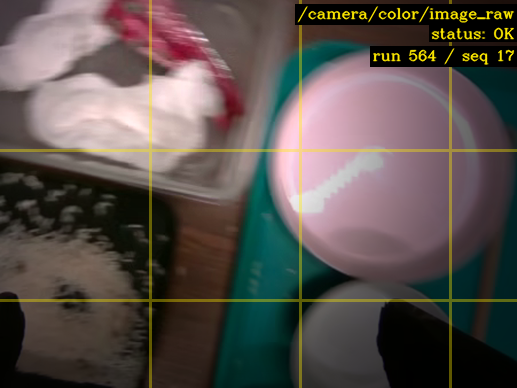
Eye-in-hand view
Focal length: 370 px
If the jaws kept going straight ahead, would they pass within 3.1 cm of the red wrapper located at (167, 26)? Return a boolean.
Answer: False
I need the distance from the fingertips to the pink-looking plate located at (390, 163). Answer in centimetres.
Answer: The gap between the jaw tips and the pink-looking plate located at (390, 163) is about 27.5 cm.
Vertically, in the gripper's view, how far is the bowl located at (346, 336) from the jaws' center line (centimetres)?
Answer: In the wrist camera image, the vertical offset of the bowl located at (346, 336) from the gripper's pointing line is 18.3 cm down.
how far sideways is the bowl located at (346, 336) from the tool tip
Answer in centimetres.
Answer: The side offset from the fingertips to the bowl located at (346, 336) works out to 12.1 cm to the right.
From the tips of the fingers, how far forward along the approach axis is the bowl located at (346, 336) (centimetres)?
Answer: Projected onto the approach axis, the distance from the fingertips to the bowl located at (346, 336) comes to 15.3 cm.
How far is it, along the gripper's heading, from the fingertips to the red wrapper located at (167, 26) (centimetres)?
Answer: Measured along the approach axis, the fingertips are short of the red wrapper located at (167, 26) by 24.8 cm.
